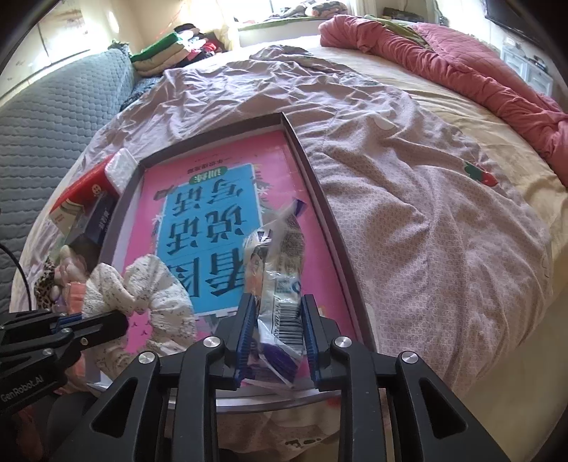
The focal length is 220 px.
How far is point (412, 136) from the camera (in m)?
0.216
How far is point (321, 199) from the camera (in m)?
0.165
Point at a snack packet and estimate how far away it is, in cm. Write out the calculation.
Pixel: (275, 247)
Opposite edges: (250, 292), (300, 293)
Size in the image = √((300 − 250)² + (293 − 292)²) = 50 px
Real size ≈ 2.9 cm
Distance from the camera = focal length × real size / size in the image = 220 × 2.9 / 50 = 12.8 cm
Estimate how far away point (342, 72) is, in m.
0.421
